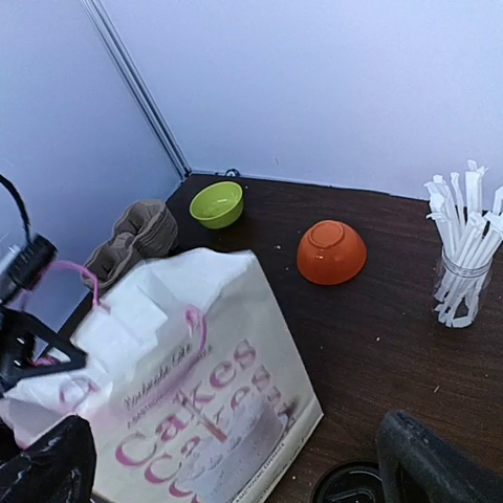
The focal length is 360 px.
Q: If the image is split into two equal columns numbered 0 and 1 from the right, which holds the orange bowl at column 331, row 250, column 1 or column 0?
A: column 0
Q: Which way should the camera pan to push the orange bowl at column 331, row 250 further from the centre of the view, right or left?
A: left
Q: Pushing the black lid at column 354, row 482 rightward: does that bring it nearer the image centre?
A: no
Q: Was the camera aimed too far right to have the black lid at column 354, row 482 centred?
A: no
